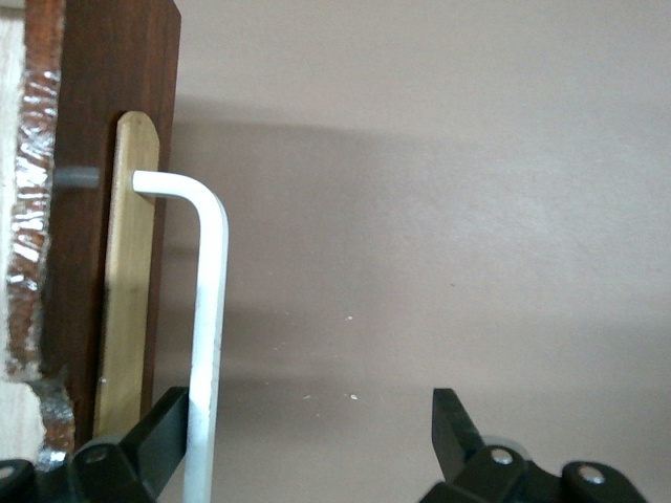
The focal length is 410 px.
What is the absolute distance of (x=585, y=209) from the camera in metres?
0.286

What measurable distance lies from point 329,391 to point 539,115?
0.245 meters

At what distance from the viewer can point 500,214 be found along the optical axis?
286mm

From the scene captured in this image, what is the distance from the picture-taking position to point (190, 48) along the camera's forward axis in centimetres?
28.8

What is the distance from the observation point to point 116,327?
135 mm

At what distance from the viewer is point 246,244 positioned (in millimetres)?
285

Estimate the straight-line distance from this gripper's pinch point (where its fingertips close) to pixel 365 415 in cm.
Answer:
13.1

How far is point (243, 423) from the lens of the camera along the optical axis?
28.3cm

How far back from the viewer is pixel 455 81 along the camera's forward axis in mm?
288

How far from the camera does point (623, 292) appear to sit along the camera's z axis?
28.4 centimetres

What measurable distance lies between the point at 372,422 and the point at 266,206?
0.551 ft

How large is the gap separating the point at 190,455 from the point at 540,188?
0.270m

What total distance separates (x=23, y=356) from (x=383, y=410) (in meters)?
0.226

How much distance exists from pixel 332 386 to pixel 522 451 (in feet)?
0.447

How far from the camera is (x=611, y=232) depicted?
0.285 m

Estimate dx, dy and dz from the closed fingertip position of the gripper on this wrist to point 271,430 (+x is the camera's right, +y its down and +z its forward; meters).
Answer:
(-0.037, 0.059, 0.118)

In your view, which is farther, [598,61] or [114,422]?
[598,61]

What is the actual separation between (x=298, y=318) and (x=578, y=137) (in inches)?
9.29

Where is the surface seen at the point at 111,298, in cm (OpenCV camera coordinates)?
(-7.4, 1.4, 13.2)

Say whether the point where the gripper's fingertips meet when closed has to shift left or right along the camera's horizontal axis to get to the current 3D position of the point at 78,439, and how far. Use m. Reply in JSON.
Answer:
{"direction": "left", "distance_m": 0.069}

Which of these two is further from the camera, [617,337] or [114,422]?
[617,337]

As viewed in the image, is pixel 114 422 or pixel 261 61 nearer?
pixel 114 422

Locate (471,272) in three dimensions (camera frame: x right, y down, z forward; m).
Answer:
(0.093, 0.012, 0.285)

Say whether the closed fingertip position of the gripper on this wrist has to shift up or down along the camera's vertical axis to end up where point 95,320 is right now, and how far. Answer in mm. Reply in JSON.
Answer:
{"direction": "up", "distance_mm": 42}

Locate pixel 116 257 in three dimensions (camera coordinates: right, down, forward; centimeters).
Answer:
(-7.3, 0.0, 13.3)
